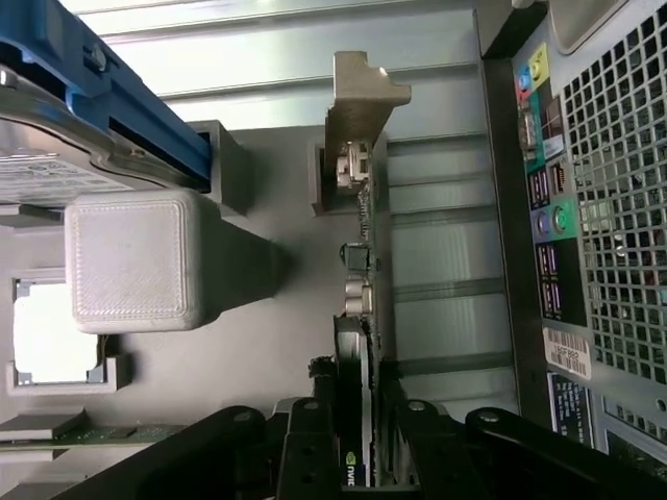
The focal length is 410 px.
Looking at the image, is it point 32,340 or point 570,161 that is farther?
point 32,340

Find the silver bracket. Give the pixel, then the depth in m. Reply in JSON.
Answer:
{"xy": [362, 93], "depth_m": 0.100}

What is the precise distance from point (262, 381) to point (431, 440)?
0.466ft

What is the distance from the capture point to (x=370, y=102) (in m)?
0.10

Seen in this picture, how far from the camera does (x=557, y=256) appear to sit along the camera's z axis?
0.18m

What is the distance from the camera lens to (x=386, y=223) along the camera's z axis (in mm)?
222

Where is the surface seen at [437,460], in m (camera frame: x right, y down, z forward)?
(0.021, 0.040, 0.080)

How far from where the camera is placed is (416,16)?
226 millimetres

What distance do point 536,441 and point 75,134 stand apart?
0.14m

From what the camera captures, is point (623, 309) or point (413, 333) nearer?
point (623, 309)

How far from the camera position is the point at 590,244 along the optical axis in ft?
0.52

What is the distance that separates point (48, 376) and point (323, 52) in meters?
0.22

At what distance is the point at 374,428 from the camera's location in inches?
5.23

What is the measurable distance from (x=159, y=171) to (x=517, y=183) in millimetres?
164

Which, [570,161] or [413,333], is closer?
[570,161]

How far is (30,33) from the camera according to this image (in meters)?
0.08

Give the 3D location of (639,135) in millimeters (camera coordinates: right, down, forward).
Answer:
(95, -37, 126)

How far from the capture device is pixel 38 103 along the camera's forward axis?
9.0 centimetres
